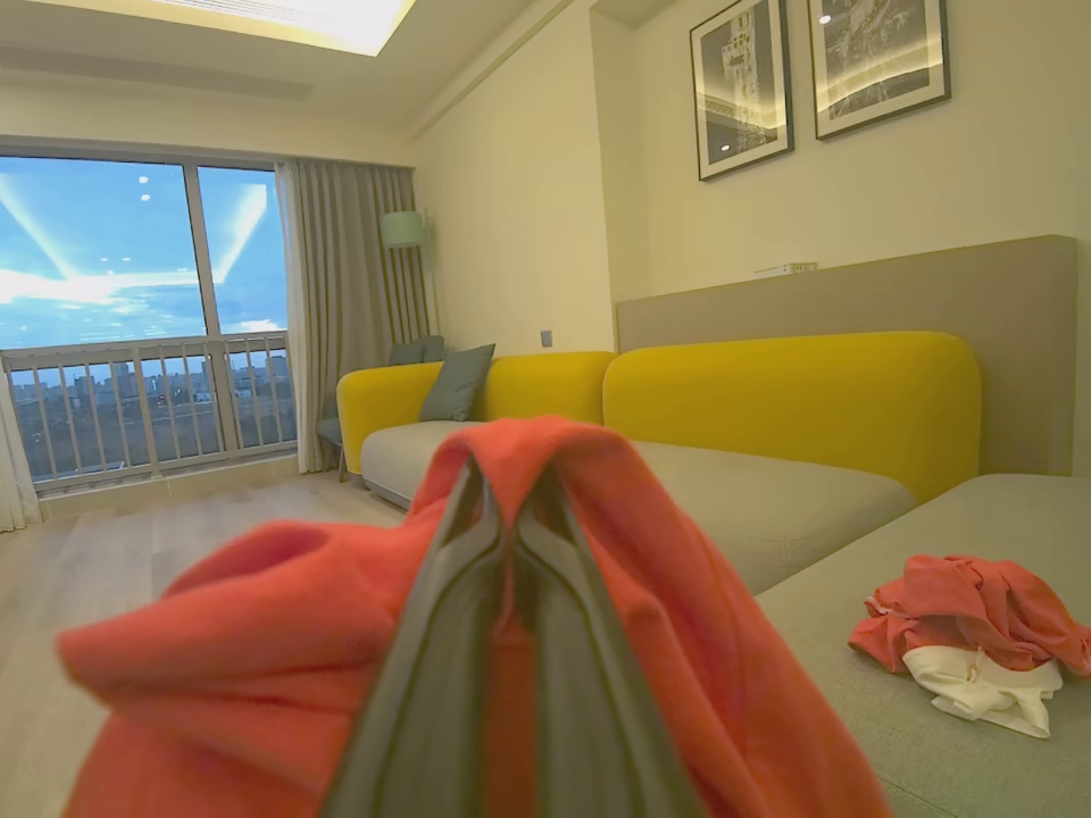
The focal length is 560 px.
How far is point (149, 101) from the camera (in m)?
3.15
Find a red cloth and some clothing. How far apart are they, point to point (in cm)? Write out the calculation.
Red cloth: at (965, 600), depth ~ 49.2 cm
Clothing: at (996, 694), depth ~ 46.5 cm
Offset in the image plane ~ 7.6 cm
Depth offset = 49.2 - 46.5 = 2.7 cm
Straight-line distance = sqrt(offset in the image plane**2 + depth offset**2) = sqrt(7.6**2 + 2.7**2) = 8.1 cm
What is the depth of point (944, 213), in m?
1.73
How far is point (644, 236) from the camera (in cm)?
278.4
